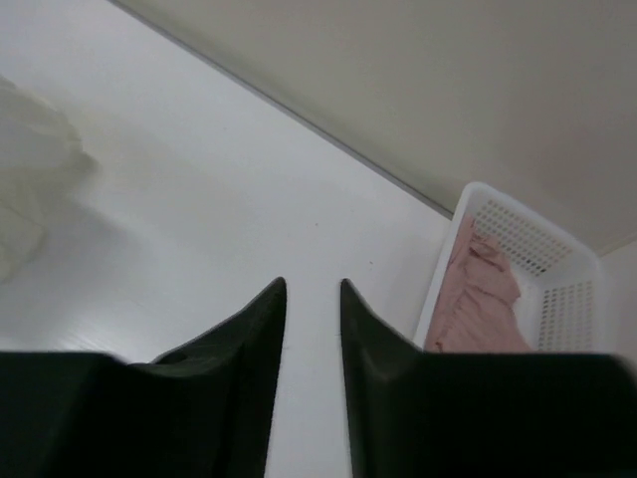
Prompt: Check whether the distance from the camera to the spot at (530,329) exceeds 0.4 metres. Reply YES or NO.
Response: YES

